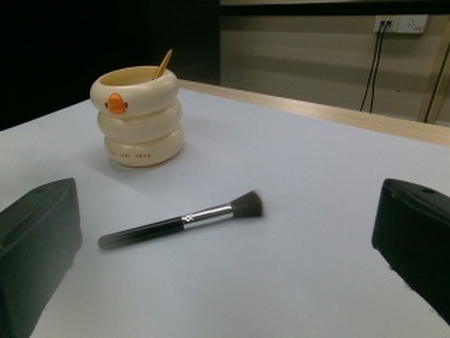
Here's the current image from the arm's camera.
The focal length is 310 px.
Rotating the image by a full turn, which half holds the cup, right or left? Left
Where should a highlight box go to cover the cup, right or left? Left
